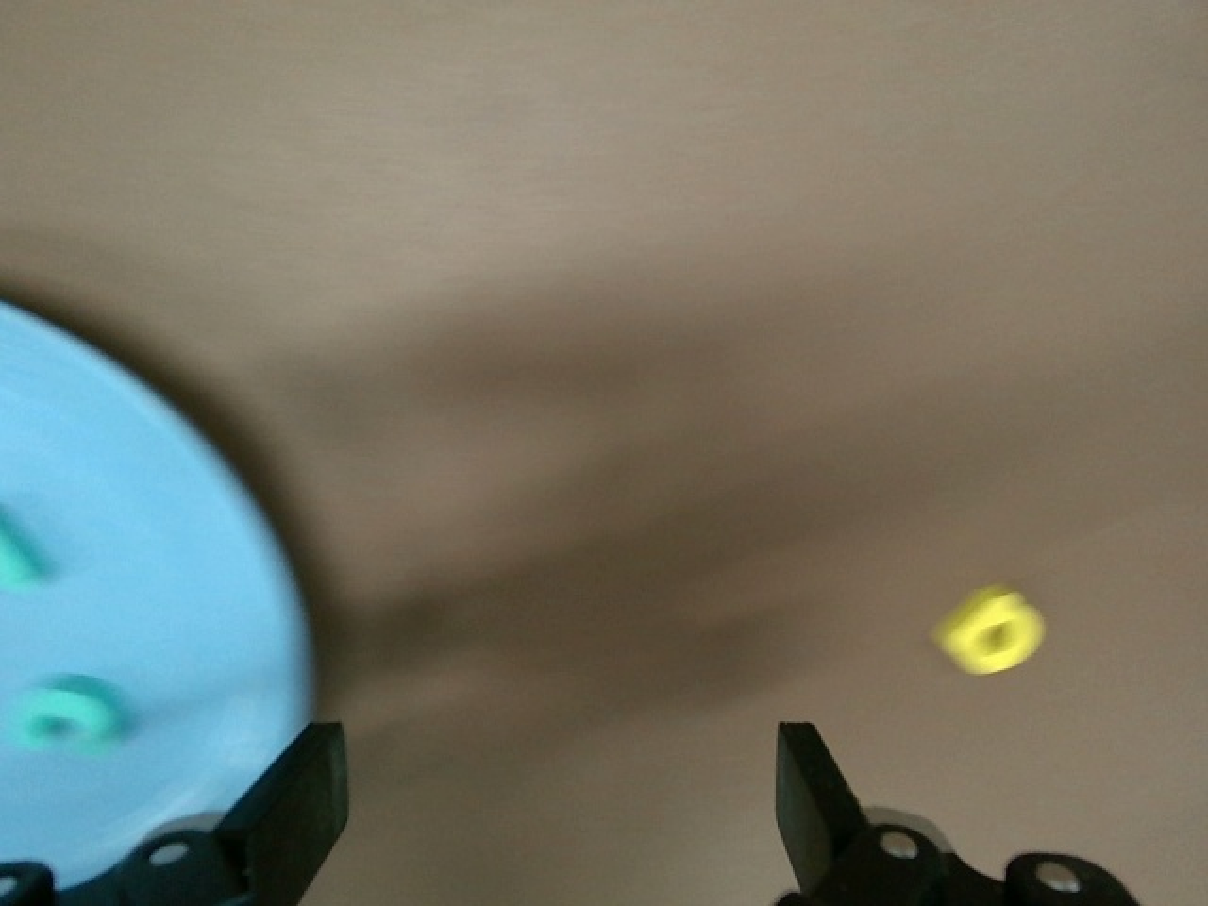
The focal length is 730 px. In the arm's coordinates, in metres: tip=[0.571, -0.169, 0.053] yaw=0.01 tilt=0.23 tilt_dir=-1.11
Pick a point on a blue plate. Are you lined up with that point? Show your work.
Blue plate: at (157, 652)
Where the gripper would land: (555, 610)
Gap right in the picture ~ -0.111 m
Gap up in the picture ~ -0.001 m
Picture right, in the arm's axes = (cos(yaw), sin(yaw)) = (cos(0.01), sin(0.01)) = (1.000, 0.010)
Picture up, in the arm's axes = (-sin(yaw), cos(yaw)) = (-0.010, 1.000)
Move = gap right * picture right + gap up * picture up = -0.111 * (1.000, 0.010) + (-0.001) * (-0.010, 1.000) = (-0.111, -0.002) m
Goal = tip + move = (0.571, -0.169) + (-0.111, -0.002) = (0.460, -0.171) m
Length of the move = sqrt((-0.111)**2 + (-0.002)**2) = 0.111 m
Lined up (within 0.02 m)? 0.111 >= 0.02, so no
